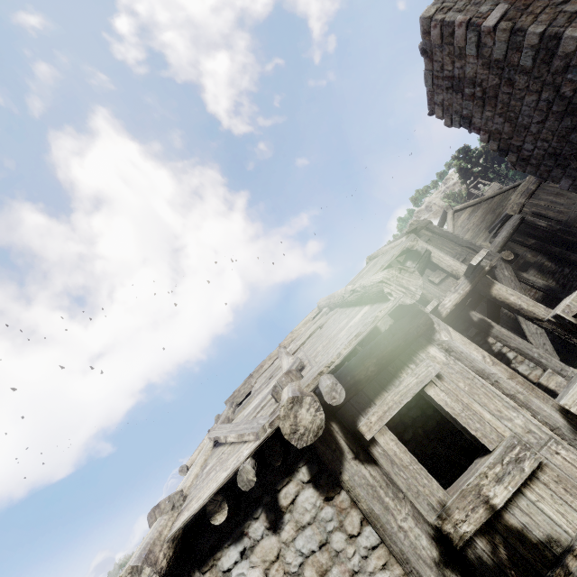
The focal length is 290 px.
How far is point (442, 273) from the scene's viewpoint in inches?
367

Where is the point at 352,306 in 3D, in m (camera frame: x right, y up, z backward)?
(1.32, -0.36, -5.97)

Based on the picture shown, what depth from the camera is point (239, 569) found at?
359 centimetres

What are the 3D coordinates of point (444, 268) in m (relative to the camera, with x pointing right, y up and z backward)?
(3.89, 0.50, -7.18)

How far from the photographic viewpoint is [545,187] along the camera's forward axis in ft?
56.2

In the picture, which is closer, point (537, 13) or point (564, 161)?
point (537, 13)

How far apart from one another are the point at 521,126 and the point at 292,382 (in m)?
12.6

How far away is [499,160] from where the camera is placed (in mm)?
49000

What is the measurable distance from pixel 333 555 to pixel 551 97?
42.5ft

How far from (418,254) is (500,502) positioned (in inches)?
209

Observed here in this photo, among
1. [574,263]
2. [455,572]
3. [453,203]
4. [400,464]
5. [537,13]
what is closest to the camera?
[455,572]

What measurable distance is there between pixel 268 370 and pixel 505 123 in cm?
1240

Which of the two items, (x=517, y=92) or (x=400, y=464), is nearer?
(x=400, y=464)

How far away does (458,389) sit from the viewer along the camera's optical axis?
3.81 metres

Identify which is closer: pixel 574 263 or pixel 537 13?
pixel 537 13

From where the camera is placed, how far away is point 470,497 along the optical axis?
10.6 ft

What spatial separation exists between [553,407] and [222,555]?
4467 mm

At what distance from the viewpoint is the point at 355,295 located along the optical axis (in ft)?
17.8

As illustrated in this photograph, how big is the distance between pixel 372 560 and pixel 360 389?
73.1 inches

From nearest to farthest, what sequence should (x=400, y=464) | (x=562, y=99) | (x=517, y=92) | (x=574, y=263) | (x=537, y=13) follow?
(x=400, y=464) → (x=537, y=13) → (x=562, y=99) → (x=517, y=92) → (x=574, y=263)

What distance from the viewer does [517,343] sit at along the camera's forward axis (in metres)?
7.77

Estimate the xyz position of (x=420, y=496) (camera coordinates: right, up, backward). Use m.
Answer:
(1.58, -2.48, -3.45)

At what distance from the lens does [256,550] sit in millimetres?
3631
